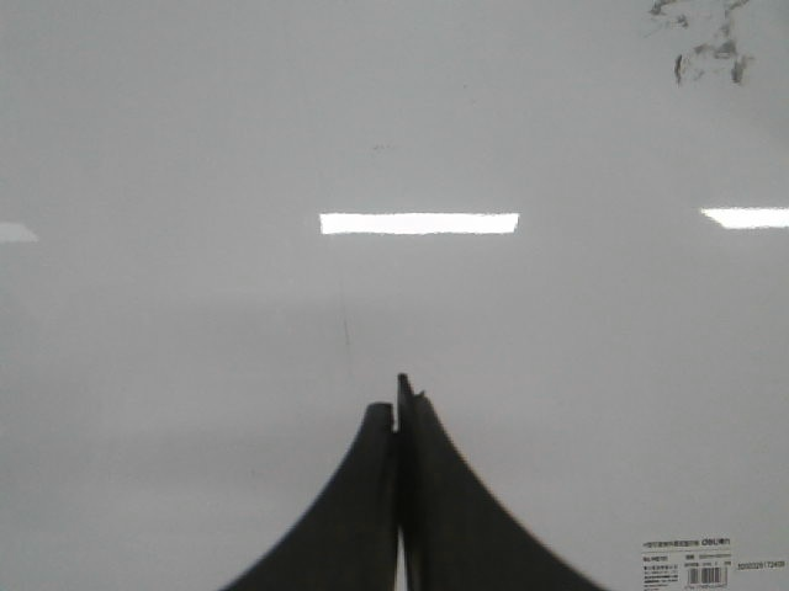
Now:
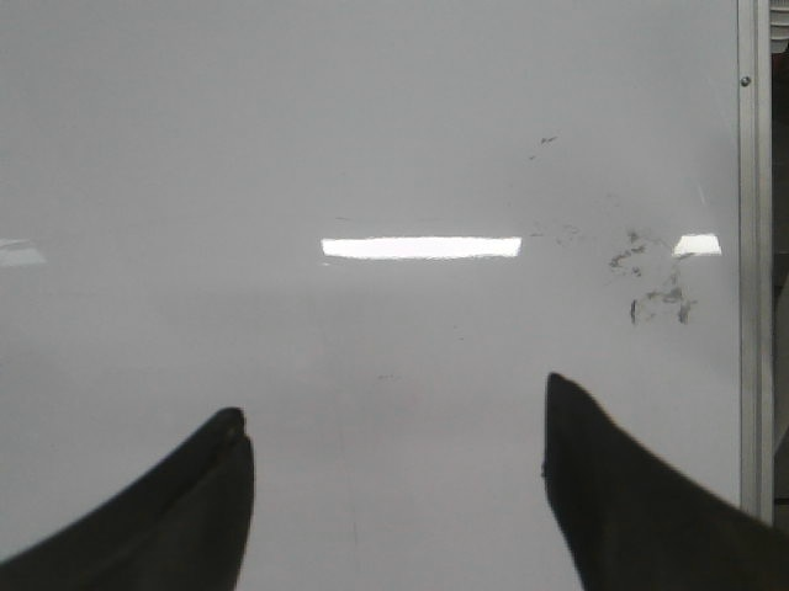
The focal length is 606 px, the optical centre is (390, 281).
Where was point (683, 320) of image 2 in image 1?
[737, 80]
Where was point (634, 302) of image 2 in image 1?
[679, 58]
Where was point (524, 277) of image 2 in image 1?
[548, 26]
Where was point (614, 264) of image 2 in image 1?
[656, 11]
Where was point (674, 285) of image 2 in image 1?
[727, 37]
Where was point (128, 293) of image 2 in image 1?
[67, 40]
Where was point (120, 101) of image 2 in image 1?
out of view
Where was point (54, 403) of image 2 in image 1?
out of view
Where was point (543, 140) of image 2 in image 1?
out of view
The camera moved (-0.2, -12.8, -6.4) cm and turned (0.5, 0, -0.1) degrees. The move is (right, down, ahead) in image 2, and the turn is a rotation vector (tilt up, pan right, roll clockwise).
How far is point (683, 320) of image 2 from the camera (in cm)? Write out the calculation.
In image 1: (737, 80)
Lens distortion: small
Without the rotation = (737, 80) rotated by (-0.5, 0, 0.1) degrees = (736, 86)
Disparity in y = 86 - 320 = -234 px
Pixels from centre = 86 - 281 = -195 px
Depth = (focal length · move down - pixels from centre · move ahead) / disparity = (606 · (-12.8) - (-195) · (-6.4)) / (-234) = (-7756.8 - 1248) / (-234) = -9004.8 / (-234) = 38.5 cm
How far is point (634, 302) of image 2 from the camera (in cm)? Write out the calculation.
In image 1: (679, 58)
Lens distortion: small
Without the rotation = (679, 58) rotated by (-0.5, 0, 0.1) degrees = (678, 64)
Disparity in y = 64 - 302 = -238 px
Pixels from centre = 64 - 281 = -217 px
Depth = (focal length · move down - pixels from centre · move ahead) / disparity = (606 · (-12.8) - (-217) · (-6.4)) / (-238) = (-7756.8 - 1388.8) / (-238) = -9145.6 / (-238) = 38.4 cm
